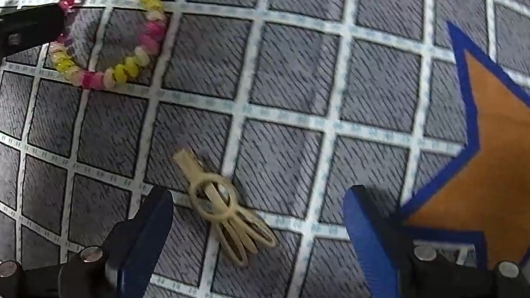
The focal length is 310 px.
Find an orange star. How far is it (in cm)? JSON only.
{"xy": [509, 190], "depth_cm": 11.4}
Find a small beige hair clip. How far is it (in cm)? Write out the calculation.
Location: (238, 227)
Endpoints: (180, 149), (256, 252)
Span in the image = sqrt((256 - 180)^2 + (252 - 149)^2) = 128 px
True span ≈ 5.4 cm
Distance from the camera = focal length * true span / span in the image = 310 * 5.4 / 128 = 13.1 cm
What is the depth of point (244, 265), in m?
0.123
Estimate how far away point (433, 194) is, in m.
0.119
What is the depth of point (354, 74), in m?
0.127
